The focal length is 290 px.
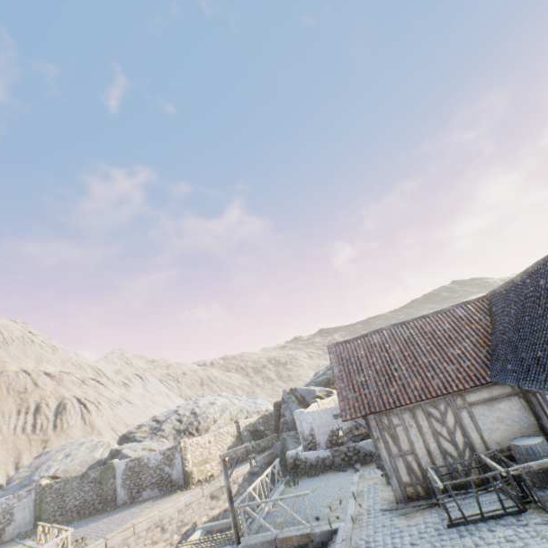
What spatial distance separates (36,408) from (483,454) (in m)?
66.5

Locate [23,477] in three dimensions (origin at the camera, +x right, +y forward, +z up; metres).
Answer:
(-23.66, 27.72, -19.33)

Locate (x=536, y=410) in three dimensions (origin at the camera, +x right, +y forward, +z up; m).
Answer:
(8.68, 9.42, -4.53)

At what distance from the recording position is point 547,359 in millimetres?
7033

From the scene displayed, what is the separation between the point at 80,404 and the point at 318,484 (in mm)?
57396

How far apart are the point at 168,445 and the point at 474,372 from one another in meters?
28.7

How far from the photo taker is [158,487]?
2256 centimetres

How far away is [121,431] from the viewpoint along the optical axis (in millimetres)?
51481

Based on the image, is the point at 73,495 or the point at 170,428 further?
the point at 170,428

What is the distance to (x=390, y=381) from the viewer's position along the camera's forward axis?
11.6m

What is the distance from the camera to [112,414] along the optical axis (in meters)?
56.1

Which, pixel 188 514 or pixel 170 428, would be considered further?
pixel 170 428

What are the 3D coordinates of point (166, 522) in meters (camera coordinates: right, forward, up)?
(-6.48, 17.67, -15.13)

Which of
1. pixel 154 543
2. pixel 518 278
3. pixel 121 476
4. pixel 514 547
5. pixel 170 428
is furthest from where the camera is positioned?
pixel 170 428

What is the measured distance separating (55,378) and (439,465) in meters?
75.4

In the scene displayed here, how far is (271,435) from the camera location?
28.9 meters

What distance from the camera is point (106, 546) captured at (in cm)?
1534

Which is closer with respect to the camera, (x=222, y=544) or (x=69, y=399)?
(x=222, y=544)

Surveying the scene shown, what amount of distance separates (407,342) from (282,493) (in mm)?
9890

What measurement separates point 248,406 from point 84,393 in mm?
41921

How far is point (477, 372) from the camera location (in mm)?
10397

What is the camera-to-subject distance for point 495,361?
10.1m

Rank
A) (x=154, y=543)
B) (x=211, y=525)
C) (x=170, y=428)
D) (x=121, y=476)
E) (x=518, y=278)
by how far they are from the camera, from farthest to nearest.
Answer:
1. (x=170, y=428)
2. (x=121, y=476)
3. (x=154, y=543)
4. (x=211, y=525)
5. (x=518, y=278)
